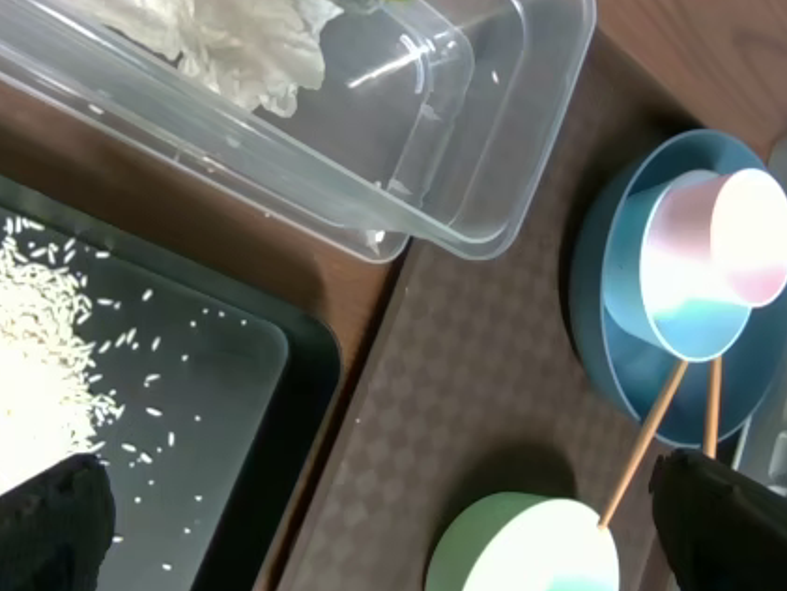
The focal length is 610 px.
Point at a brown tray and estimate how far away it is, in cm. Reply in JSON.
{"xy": [479, 418], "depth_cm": 35.9}
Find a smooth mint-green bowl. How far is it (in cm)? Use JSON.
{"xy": [526, 550], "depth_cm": 36.9}
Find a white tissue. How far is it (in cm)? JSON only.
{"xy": [221, 14], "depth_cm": 24.2}
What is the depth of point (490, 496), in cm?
35.5
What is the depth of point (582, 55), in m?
0.25
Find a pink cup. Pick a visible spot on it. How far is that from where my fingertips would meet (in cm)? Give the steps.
Where the fingertips would meet: pixel (372, 484), depth ≈ 9.5 cm
Pink cup: pixel (720, 236), depth ≈ 32.2 cm
Ahead = object depth - fingertip depth = 32.2 - 9.5 = 22.7 cm
Right of the fingertips ≈ 18.3 cm
Down from the fingertips ≈ -5.1 cm
Straight-line distance = sqrt(ahead^2 + right^2 + down^2) = sqrt(22.7^2 + 18.3^2 + (-5.1)^2) = 29.6 cm
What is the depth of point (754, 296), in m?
0.34
